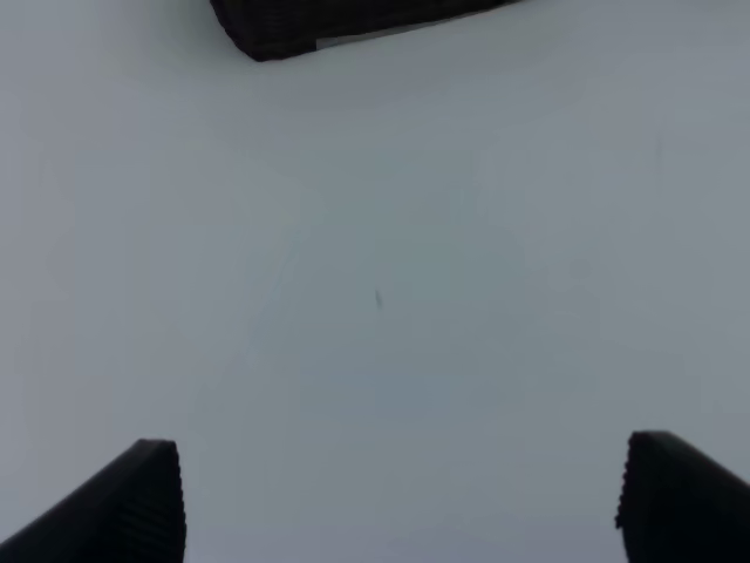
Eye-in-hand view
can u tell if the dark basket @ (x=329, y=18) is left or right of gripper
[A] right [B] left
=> B
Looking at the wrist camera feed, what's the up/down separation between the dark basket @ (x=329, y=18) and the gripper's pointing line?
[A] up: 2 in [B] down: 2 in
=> A
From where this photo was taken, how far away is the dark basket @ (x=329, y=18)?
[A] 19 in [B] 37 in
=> A
